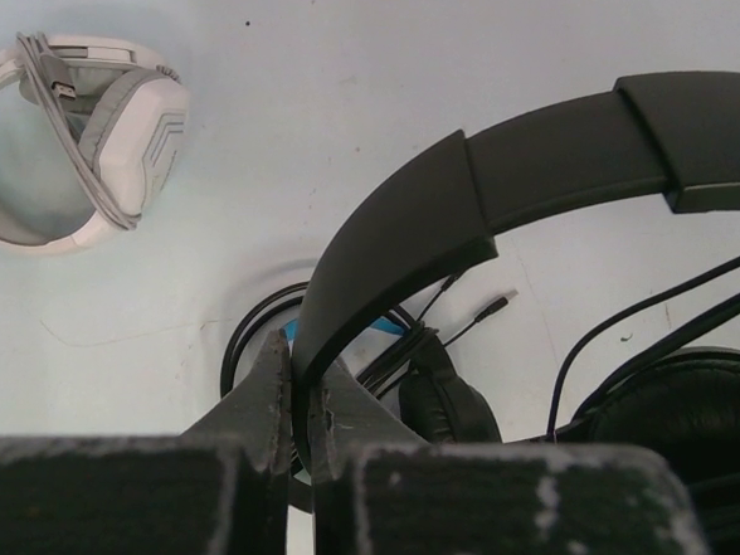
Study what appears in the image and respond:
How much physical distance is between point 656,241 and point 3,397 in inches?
23.43

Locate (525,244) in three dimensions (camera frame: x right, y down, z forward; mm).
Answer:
(139, -30, 511)

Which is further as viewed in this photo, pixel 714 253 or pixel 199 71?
pixel 714 253

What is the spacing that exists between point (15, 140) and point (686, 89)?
0.533m

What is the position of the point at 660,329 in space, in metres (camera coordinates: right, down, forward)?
(0.259, 0.047, 0.515)

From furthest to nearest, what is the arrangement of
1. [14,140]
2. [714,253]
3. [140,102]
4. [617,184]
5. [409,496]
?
1. [714,253]
2. [14,140]
3. [140,102]
4. [617,184]
5. [409,496]

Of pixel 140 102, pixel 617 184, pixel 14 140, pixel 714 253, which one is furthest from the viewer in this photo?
pixel 714 253

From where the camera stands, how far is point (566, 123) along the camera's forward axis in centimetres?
8.3

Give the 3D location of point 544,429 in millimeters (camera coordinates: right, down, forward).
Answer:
(147, 130, 480)

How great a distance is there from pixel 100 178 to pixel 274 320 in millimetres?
179

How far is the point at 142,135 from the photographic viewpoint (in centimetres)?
38.5

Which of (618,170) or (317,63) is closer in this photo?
(618,170)

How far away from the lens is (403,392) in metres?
0.416

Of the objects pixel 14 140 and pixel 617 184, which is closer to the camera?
pixel 617 184

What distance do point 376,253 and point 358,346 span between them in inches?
15.11

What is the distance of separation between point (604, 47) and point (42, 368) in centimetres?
61.0

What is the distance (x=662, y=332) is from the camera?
0.514 metres

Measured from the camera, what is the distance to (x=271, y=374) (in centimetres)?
10.6

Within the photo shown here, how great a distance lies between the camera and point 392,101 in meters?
0.521

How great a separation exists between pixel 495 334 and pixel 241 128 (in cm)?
29.6

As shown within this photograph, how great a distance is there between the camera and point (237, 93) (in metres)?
0.500

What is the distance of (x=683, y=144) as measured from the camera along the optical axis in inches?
2.92

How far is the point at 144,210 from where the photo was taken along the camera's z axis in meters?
0.464
